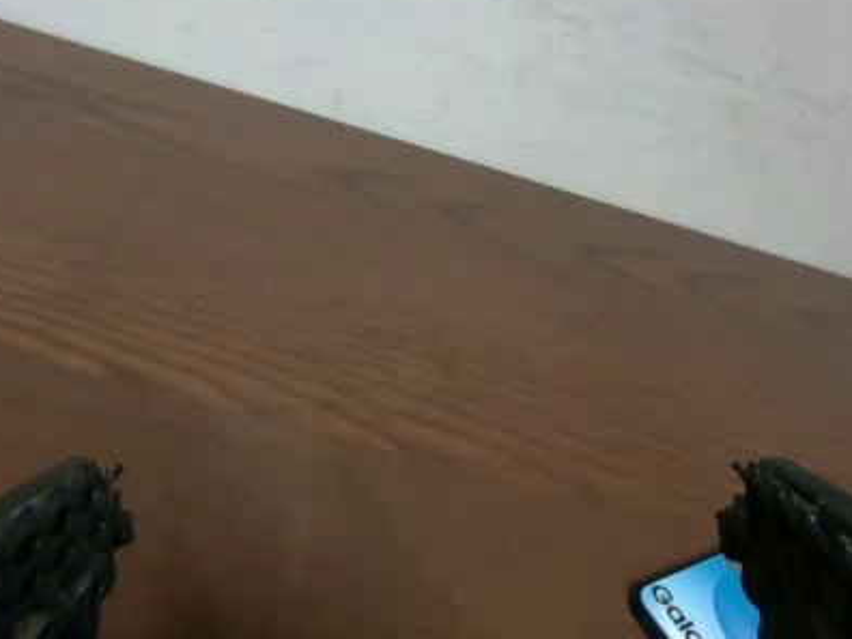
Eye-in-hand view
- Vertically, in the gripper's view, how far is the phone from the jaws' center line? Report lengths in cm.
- 18.6 cm down
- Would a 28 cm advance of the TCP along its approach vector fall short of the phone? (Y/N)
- N
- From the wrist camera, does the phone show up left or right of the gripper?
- right
